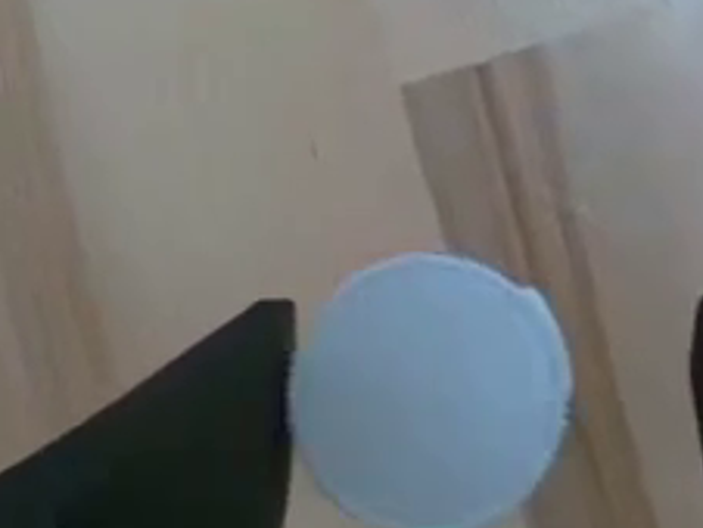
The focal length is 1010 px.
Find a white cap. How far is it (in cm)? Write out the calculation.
Position in the image: (427, 402)
Edges: (377, 526), (481, 266)
Size in pixels = √((481 − 377)² + (526 − 266)²) = 280 px
Actual size ≈ 2.5 cm
Distance from the camera = focal length × actual size ÷ size in pixels = 1010 × 2.5 ÷ 280 = 9.0 cm
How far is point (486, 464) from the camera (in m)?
0.091
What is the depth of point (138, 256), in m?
0.155
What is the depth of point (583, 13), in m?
0.156
